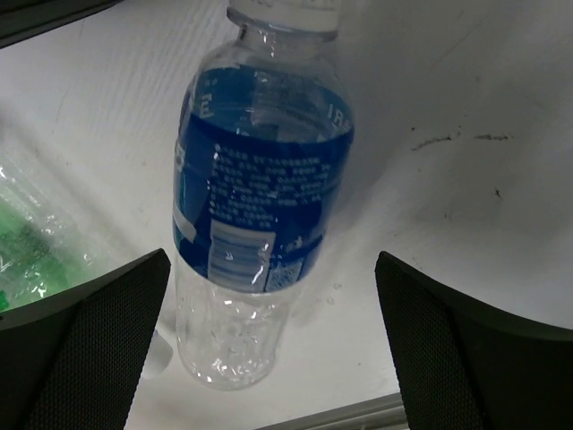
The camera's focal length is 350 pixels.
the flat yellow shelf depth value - Not found
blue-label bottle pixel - (x=260, y=197)
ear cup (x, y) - Not visible
